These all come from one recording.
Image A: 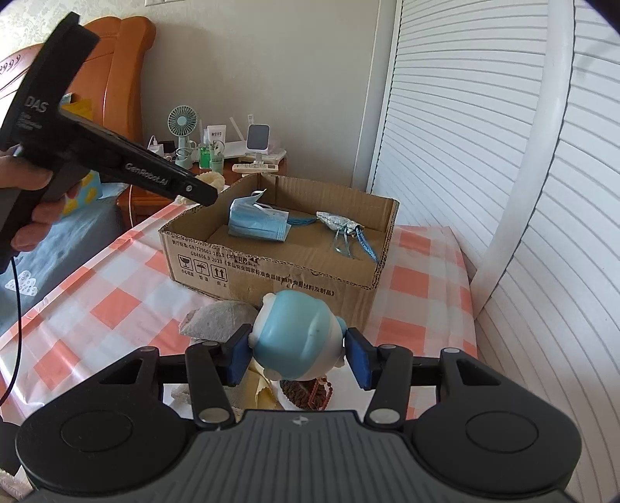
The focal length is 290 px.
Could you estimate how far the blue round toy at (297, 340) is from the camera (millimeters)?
112 mm
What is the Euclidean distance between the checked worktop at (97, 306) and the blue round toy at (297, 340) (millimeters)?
335 mm
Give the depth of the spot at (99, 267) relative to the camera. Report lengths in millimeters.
369 mm
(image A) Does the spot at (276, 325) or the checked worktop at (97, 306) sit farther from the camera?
the checked worktop at (97, 306)
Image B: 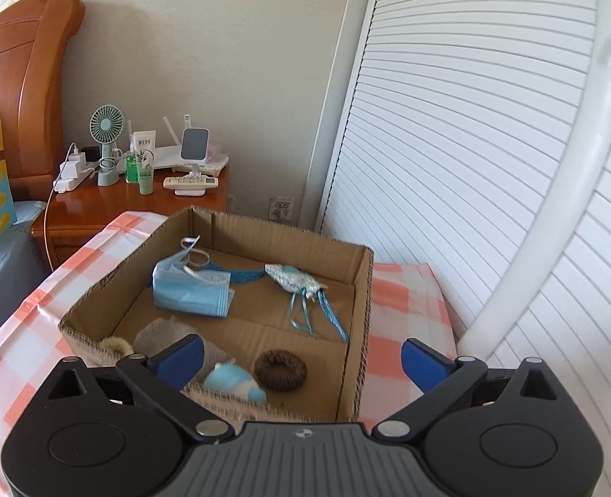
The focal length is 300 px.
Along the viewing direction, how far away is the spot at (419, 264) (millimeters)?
558 mm
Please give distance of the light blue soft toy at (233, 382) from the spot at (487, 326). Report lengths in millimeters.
327 mm
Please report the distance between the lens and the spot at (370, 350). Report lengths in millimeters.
340 mm
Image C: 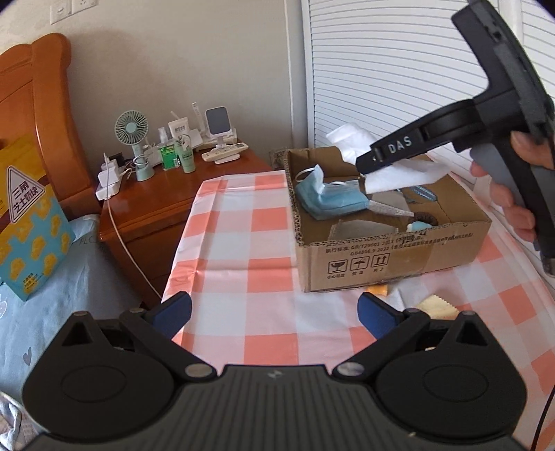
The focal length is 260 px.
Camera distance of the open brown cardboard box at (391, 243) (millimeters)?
247 mm
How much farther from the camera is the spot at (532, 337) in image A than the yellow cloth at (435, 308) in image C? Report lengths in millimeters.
45 mm
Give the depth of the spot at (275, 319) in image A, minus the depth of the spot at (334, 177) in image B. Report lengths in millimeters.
-918 mm
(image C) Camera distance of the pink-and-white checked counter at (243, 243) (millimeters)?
367 mm
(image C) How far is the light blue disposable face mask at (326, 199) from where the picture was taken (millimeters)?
335 mm
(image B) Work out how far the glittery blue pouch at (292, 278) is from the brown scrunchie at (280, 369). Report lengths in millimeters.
122 mm
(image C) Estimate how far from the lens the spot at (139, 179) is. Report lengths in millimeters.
690 mm
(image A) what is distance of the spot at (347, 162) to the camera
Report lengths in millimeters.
1125 mm
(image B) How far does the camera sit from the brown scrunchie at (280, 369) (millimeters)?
270 mm
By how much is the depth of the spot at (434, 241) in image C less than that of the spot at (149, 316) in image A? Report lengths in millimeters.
68 mm
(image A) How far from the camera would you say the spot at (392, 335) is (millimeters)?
319 mm
